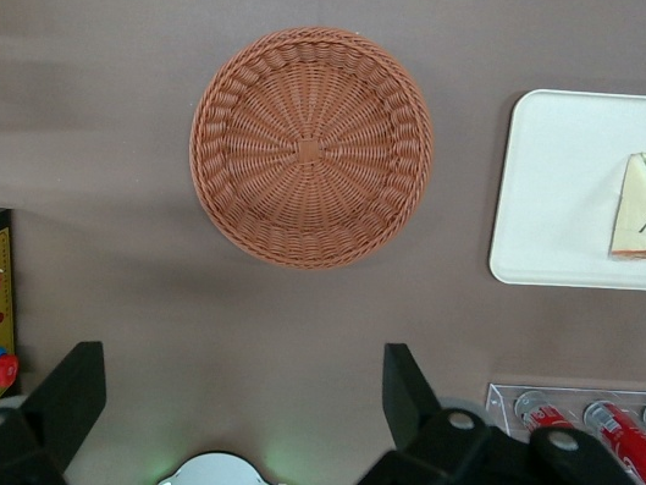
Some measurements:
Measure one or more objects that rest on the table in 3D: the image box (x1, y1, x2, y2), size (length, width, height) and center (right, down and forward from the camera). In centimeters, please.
1. round wicker basket: [191, 27, 432, 269]; [28.4, 28.3, 6.0]; [-1.7, -11.4, 59.1] cm

